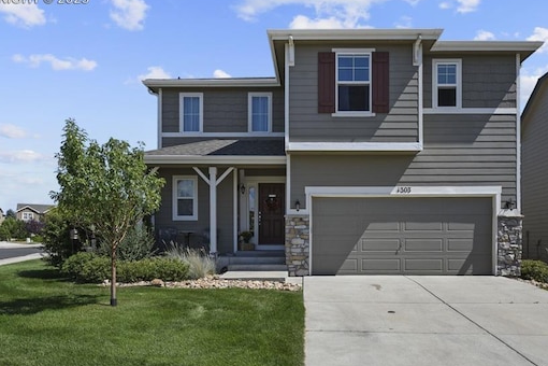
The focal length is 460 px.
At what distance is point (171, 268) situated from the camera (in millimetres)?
10840

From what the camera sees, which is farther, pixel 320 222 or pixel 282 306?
pixel 320 222

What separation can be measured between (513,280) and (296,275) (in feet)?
17.8

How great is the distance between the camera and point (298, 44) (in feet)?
38.4

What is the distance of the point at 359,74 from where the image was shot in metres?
11.7

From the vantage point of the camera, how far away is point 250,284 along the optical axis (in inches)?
416

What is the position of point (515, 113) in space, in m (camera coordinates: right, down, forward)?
(6.35, -1.83, 11.92)

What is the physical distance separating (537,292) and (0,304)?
10620 millimetres

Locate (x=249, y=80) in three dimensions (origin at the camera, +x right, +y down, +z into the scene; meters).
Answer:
(-0.74, -3.17, 14.52)

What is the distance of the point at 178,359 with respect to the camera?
535 centimetres

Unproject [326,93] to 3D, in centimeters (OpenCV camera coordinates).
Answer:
(131, -225, 1164)

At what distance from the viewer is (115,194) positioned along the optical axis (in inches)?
295

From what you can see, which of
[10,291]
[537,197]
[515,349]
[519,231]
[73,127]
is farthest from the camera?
[537,197]

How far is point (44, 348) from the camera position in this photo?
5.74 meters

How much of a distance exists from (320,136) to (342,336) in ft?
20.1

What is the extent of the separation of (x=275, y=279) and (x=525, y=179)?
12.4 m

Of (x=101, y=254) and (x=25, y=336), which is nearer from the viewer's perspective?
(x=25, y=336)

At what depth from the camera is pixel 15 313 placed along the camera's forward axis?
7548 mm

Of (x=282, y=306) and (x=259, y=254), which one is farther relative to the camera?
(x=259, y=254)

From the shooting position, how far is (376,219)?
11936 mm

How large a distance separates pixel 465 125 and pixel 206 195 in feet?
24.5

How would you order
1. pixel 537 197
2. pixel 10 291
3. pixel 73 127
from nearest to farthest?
pixel 73 127, pixel 10 291, pixel 537 197

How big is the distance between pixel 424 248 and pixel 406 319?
4.74 metres
